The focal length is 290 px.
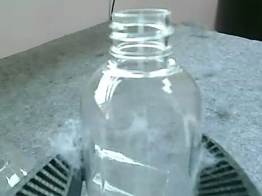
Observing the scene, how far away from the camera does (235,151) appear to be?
1.065ft

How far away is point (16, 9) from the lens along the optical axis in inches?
19.97

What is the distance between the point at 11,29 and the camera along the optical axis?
20.26 inches

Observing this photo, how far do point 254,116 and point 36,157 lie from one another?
26.7 cm

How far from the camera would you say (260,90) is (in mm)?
434

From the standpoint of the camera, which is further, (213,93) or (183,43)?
(183,43)

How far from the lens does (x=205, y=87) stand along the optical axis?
44.1 centimetres

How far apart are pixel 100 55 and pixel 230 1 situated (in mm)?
848

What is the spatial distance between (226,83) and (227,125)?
0.108 meters

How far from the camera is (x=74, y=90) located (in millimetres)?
427

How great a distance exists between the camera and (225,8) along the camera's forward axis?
121.8cm

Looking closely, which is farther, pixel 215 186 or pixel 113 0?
pixel 113 0

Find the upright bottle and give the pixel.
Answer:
(141, 119)

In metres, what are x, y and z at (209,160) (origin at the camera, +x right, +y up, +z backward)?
(0.028, -0.022, -0.106)

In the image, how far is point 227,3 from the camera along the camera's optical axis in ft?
3.949

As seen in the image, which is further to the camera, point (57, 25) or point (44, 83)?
point (57, 25)

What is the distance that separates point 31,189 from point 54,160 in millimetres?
16

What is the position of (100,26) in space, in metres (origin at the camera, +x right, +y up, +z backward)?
(-0.071, 0.165, -0.676)
